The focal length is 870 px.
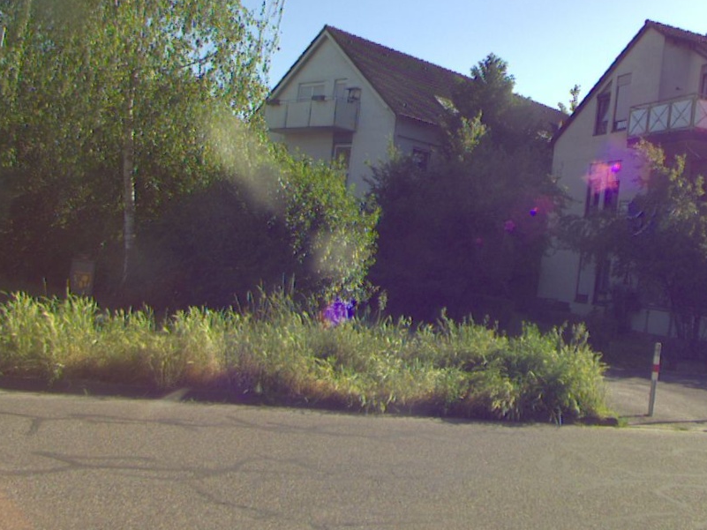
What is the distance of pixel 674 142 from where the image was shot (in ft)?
76.6

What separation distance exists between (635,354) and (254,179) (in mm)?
10768

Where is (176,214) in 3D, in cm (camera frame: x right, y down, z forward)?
(-282, -78, 1437)

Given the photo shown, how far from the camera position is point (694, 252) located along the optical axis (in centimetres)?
1879

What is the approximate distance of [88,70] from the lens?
1259 cm

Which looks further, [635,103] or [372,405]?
[635,103]

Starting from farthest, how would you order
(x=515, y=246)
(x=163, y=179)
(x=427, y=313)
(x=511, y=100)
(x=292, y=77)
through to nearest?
(x=292, y=77) > (x=511, y=100) > (x=427, y=313) > (x=515, y=246) > (x=163, y=179)

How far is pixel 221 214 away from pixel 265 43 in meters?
2.64

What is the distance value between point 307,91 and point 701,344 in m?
23.8

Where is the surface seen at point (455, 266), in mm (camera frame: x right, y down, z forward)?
(2370, 32, 20101)

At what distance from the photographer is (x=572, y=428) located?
32.5ft

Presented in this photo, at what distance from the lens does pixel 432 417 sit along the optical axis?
31.1ft

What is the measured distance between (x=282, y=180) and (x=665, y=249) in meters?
9.81

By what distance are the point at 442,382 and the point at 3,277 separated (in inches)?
401

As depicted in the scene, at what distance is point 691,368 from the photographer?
718 inches

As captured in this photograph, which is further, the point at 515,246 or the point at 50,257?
the point at 515,246

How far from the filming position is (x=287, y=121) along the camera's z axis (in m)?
38.1

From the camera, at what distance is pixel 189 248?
13.9 m

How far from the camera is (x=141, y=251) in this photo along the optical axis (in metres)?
14.2

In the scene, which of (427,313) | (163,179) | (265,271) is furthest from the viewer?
(427,313)

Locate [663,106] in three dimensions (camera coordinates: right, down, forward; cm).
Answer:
(946, -468, 2579)

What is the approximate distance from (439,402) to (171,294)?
229 inches

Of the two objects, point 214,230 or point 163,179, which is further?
point 163,179
